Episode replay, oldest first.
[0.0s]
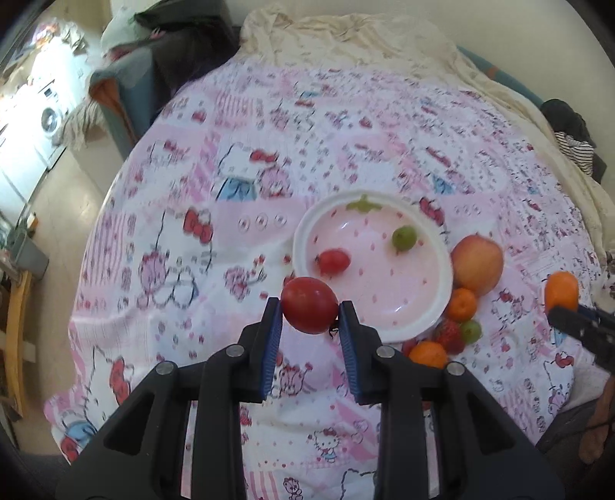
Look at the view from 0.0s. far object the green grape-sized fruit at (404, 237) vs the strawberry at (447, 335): green grape-sized fruit
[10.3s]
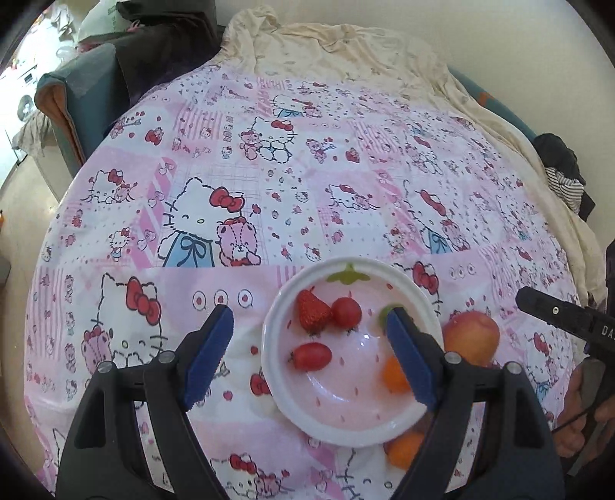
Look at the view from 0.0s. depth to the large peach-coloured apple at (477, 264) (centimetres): 22.9
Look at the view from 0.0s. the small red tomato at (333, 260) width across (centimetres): 3.8
